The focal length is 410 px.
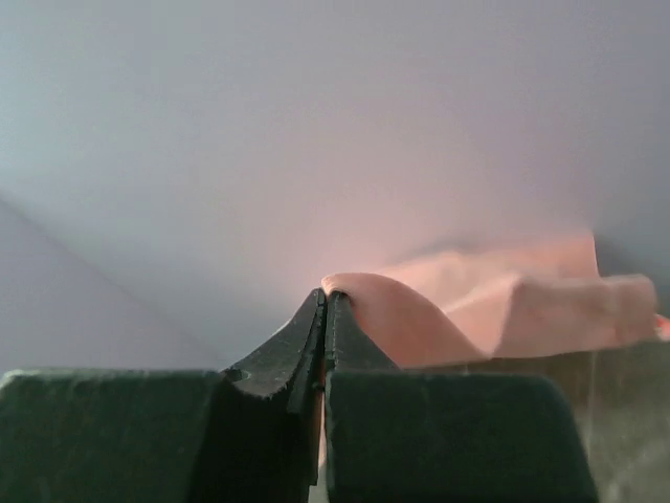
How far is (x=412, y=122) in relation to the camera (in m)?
0.52

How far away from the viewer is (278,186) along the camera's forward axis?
63.4cm

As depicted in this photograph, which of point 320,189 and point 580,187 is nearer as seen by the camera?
point 580,187

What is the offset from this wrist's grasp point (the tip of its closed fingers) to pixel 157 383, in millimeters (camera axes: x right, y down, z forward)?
(-10, -8, -116)

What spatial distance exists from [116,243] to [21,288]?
19.7 centimetres

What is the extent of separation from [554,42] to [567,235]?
0.27 m

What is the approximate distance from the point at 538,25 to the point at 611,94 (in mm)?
117

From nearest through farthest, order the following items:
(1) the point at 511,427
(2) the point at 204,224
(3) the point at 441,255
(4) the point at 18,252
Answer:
(1) the point at 511,427 → (3) the point at 441,255 → (2) the point at 204,224 → (4) the point at 18,252

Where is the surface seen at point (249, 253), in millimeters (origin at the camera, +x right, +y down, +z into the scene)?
(-170, 6, 749)

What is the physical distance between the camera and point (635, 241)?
570mm

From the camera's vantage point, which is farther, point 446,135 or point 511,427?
point 446,135

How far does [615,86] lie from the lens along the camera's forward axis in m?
0.45

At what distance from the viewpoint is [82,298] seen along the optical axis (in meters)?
0.87

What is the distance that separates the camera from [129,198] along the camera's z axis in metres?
0.72

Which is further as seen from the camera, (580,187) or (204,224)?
(204,224)

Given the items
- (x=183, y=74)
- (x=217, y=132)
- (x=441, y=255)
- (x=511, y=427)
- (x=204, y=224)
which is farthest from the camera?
(x=204, y=224)

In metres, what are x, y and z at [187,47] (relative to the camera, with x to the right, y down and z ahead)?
(-0.199, -0.258, 0.522)

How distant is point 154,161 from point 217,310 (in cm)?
36.6

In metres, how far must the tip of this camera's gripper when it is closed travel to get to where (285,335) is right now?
0.05

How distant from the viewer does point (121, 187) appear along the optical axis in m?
0.71

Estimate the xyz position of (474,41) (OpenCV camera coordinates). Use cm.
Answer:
(14.4, -22.8, 44.8)

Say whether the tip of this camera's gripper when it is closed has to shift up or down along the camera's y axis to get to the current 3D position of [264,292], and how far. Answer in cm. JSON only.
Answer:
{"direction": "down", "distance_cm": 6.7}

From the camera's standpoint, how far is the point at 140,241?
796mm

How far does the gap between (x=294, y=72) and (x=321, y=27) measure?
6.5cm

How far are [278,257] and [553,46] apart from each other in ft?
1.68

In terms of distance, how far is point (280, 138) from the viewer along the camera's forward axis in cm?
58.0

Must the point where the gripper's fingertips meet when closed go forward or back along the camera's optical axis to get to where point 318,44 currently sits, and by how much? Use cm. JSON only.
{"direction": "forward", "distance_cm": 33.6}
